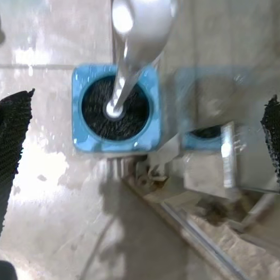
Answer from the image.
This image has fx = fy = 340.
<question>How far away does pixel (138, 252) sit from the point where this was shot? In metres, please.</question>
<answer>Looks like 0.564 metres.</answer>
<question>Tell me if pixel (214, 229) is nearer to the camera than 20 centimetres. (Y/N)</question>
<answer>N.</answer>
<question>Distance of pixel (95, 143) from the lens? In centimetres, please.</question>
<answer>It's 38.8 centimetres away.</answer>
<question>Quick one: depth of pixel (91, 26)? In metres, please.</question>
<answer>Looks like 0.566 metres.</answer>
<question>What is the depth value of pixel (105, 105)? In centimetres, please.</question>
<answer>It's roughly 39.5 centimetres from the lens.</answer>
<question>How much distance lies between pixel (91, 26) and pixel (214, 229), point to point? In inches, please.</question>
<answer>That's roughly 15.1 inches.</answer>
